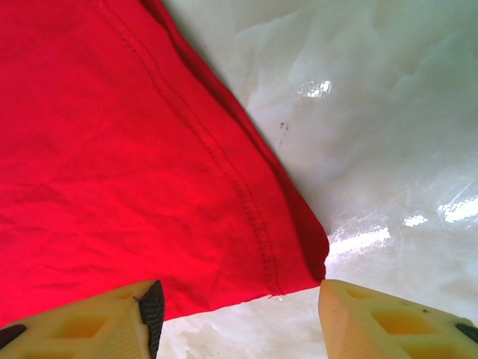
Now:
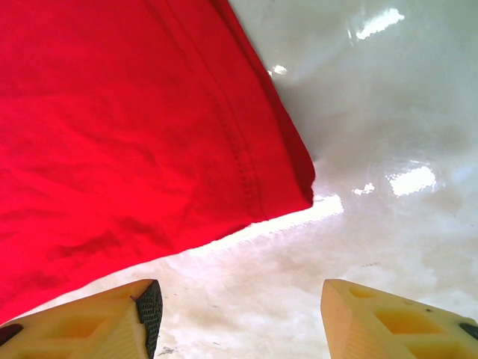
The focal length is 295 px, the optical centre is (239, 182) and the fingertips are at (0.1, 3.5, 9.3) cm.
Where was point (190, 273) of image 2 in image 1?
[230, 335]
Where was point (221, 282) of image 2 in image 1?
[258, 346]
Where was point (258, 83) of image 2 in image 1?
[272, 174]
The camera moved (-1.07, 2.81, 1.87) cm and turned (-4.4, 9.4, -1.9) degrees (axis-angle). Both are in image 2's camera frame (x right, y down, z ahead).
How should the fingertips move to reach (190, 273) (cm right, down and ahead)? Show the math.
Match in image 1: (230, 335)
Lens distortion: small
Corrected for the turn = (230, 335) rotated by (4.4, -9.4, 1.9) degrees = (177, 309)
Disparity in y = 309 - 273 = 36 px
Pixels from centre = 309 - 182 = 127 px
Depth = (focal length * move down - pixels from centre * move ahead) / disparity = (295 * 2.81 - 127 * 1.87) / 36 = (828.95 - 237.49) / 36 = 591.46 / 36 = 16.4 cm
Right of the camera = (x - centre x) * depth / focal length = (190 - 239) * 16.4 / 295 = -2.7 cm
Down from the camera = (y - centre y) * depth / focal length = (273 - 182) * 16.4 / 295 = 5.1 cm
Offset = (right, down, depth) - fingertips = (-2.7, 5.1, 16.4) - (0.1, 3.5, 9.3) = (-2.8, 1.6, 7.1) cm
Would closing now pinch that exact spot? no
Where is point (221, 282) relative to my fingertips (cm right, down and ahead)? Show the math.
Match in image 1: (258, 346)
Lens distortion: small
Corrected for the turn = (258, 346) rotated by (4.4, -9.4, 1.9) degrees = (205, 318)
Disparity in y = 318 - 282 = 36 px
Pixels from centre = 318 - 182 = 136 px
Depth = (focal length * move down - pixels from centre * move ahead) / disparity = (295 * 2.81 - 136 * 1.87) / 36 = (828.95 - 254.32) / 36 = 574.63 / 36 = 16.0 cm
Right of the camera = (x - centre x) * depth / focal length = (221 - 239) * 16.0 / 295 = -1.0 cm
Down from the camera = (y - centre y) * depth / focal length = (282 - 182) * 16.0 / 295 = 5.4 cm
Offset = (right, down, depth) - fingertips = (-1.0, 5.4, 16.0) - (0.1, 3.5, 9.3) = (-1.1, 1.9, 6.7) cm
Would closing now pinch that exact spot? no
